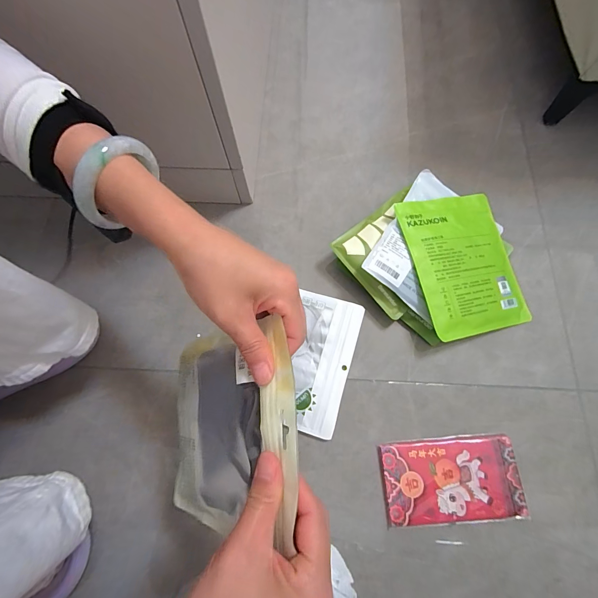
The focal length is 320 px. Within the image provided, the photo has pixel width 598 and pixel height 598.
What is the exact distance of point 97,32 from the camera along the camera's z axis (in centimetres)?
29.6

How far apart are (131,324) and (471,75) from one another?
777 millimetres

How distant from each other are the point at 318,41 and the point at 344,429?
2.535ft

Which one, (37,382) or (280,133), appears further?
(280,133)

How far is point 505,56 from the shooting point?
0.634 meters

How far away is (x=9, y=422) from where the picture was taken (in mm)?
437

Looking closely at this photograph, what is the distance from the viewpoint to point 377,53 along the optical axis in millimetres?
640

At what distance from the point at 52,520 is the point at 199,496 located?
12.8 centimetres

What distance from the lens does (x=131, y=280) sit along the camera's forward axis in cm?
50.0

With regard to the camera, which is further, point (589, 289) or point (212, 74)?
point (589, 289)

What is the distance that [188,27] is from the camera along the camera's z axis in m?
0.282

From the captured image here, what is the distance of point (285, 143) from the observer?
0.576 metres

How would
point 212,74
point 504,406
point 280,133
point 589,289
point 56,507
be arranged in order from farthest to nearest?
point 280,133 → point 589,289 → point 504,406 → point 212,74 → point 56,507

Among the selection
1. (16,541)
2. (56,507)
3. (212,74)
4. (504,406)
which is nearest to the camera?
(16,541)

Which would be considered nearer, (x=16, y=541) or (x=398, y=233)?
(x=16, y=541)

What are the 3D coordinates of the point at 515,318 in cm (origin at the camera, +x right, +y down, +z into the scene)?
(31.5, 2.9, 45.9)

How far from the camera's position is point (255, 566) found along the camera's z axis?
173mm

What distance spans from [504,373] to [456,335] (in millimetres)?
100

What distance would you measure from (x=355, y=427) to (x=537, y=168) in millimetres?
546

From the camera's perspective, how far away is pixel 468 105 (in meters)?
0.598

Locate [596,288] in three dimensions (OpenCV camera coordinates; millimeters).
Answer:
(454, -16, 483)

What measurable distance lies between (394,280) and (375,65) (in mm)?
480

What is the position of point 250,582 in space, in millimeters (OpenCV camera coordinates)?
(-26, 150, 167)
